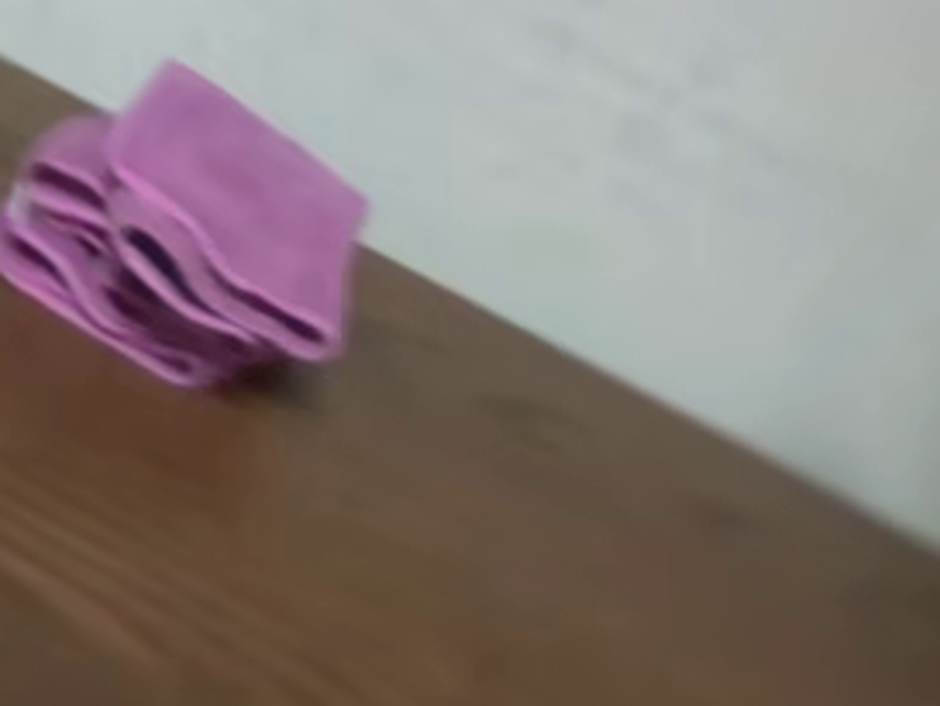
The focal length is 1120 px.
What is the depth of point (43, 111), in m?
0.594
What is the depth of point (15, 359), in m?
0.410
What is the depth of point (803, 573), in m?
0.555
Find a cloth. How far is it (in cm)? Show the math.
Pixel: (177, 225)
Edge pixels: (44, 135), (341, 347)
Span in the image = √((341 - 44)² + (347 - 135)²) = 365 px
Real span ≈ 13.7 cm
Distance from the camera = focal length × real span / span in the image = 1120 × 13.7 / 365 = 42.0 cm
